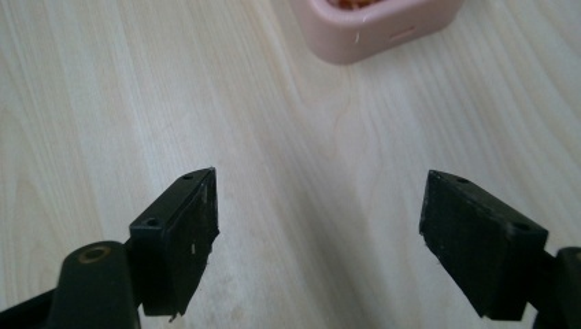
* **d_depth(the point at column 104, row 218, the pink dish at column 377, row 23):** 0.027 m
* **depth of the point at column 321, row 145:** 0.156 m
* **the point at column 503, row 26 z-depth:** 0.158 m
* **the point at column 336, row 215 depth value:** 0.151 m
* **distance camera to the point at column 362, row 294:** 0.145 m
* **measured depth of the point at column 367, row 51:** 0.153 m
